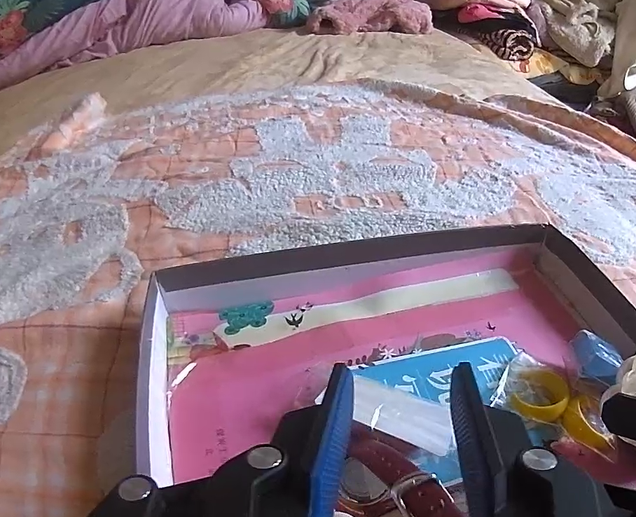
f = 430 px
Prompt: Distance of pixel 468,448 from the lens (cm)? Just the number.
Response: 8.5

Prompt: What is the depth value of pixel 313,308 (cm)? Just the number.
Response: 28.7

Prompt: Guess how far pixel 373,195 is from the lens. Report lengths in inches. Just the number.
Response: 16.2

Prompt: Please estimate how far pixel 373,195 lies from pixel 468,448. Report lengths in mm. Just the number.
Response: 344

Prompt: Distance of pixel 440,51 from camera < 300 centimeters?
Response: Yep.

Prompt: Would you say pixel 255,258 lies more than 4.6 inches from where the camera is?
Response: Yep.

